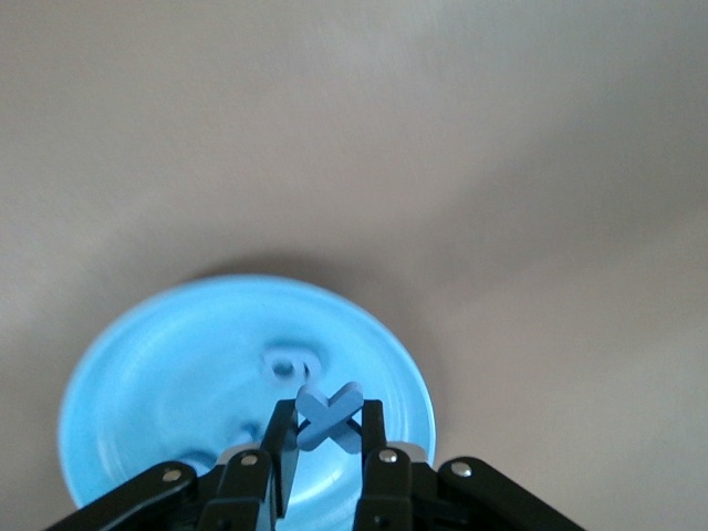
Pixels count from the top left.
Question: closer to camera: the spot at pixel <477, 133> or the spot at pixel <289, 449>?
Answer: the spot at pixel <289, 449>

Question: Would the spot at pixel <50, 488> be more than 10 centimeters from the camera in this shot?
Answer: yes

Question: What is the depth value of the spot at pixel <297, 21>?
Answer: approx. 20.1 centimeters

